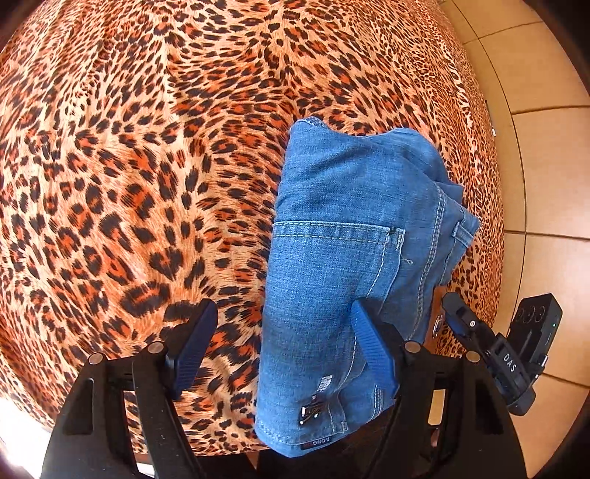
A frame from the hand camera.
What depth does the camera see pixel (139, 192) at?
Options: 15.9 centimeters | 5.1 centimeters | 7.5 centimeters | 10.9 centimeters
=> 10.9 centimeters
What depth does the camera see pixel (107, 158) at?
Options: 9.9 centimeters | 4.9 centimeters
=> 9.9 centimeters
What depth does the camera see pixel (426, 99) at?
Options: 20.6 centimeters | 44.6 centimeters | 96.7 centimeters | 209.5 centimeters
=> 20.6 centimeters
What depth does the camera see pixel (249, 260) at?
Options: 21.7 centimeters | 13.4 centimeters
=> 13.4 centimeters
